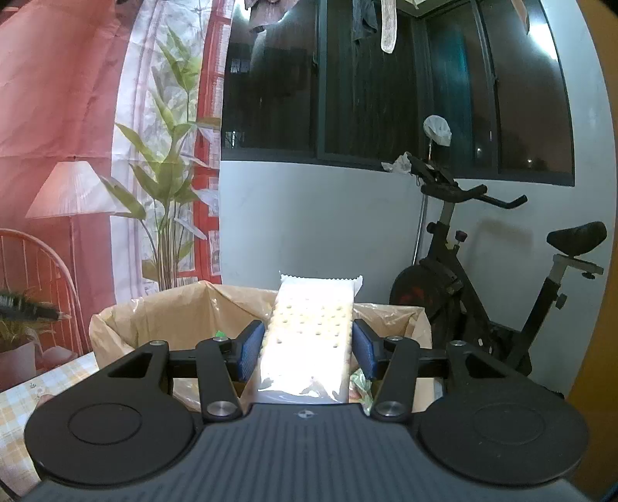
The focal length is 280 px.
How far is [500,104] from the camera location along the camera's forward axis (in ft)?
3.709

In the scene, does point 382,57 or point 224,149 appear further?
point 382,57

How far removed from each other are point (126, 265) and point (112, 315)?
18.51 inches

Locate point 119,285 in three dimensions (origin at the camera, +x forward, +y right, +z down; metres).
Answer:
(0.613, -0.467, 0.077)

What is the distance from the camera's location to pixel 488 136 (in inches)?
50.07

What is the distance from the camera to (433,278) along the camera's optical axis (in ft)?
3.935

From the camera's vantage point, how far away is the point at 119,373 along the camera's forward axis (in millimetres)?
66

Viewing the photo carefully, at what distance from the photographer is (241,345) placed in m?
0.099

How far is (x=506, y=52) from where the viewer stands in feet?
3.203

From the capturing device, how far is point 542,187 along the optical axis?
2.940ft

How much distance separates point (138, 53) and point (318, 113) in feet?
3.394

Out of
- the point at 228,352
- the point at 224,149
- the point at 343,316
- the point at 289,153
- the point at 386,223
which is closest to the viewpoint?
the point at 228,352

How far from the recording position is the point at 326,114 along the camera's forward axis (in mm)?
1429

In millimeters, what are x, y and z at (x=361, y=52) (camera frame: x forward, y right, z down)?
(1451, 346, -1263)

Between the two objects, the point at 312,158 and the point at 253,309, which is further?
the point at 312,158

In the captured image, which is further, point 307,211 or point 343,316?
point 307,211

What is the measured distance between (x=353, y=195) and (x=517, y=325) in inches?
40.52

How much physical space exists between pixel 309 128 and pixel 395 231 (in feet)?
2.396

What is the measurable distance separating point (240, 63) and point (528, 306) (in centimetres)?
179.4

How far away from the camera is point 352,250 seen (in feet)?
4.784

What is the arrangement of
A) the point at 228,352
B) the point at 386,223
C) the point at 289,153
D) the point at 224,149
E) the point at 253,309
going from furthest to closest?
the point at 386,223 > the point at 289,153 > the point at 224,149 > the point at 253,309 > the point at 228,352

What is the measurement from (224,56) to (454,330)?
4.670 ft

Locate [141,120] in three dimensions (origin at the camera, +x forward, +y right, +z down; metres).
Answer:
(0.588, -0.419, -0.344)
